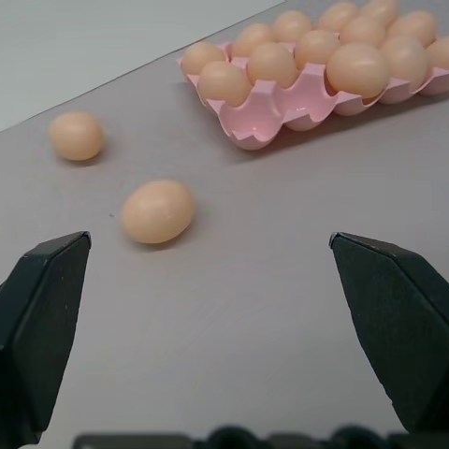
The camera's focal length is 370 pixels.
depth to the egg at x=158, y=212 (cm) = 22.0
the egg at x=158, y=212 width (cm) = 4.5
